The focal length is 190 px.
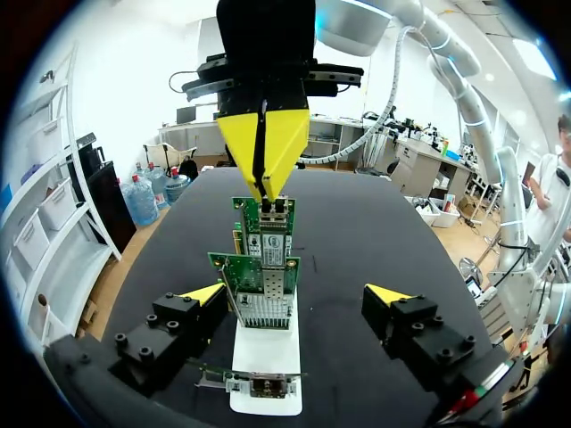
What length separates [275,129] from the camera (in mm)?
81

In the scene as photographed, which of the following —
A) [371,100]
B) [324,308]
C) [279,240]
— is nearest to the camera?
[279,240]

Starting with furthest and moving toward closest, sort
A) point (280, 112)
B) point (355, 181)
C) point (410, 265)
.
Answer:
point (355, 181) > point (410, 265) > point (280, 112)

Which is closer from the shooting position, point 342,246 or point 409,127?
point 342,246

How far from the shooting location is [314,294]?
0.864 ft

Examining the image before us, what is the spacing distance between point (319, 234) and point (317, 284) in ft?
0.40

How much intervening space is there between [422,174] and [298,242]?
1893mm

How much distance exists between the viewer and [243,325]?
18.5 centimetres

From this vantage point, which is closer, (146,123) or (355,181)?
(355,181)

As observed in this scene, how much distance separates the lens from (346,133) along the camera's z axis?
2.49m

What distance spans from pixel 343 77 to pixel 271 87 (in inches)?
2.42

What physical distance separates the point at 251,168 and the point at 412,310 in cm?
9.3

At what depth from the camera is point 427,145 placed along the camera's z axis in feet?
6.59

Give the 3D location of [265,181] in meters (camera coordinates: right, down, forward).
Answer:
(-0.012, -0.015, 0.077)

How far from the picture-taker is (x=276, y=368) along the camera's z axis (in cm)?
16.6

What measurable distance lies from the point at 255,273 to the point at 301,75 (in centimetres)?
14.7

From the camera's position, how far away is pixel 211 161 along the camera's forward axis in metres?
2.76

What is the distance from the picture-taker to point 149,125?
1.71 meters

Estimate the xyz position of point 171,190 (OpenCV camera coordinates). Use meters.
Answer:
(-1.015, -0.229, 1.303)

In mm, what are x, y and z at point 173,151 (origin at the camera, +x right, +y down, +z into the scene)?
(-1255, -695, 1566)

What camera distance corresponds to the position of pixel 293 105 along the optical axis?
8.7 centimetres

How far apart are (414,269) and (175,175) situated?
5.530 ft

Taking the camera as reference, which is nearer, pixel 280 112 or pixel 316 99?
pixel 280 112
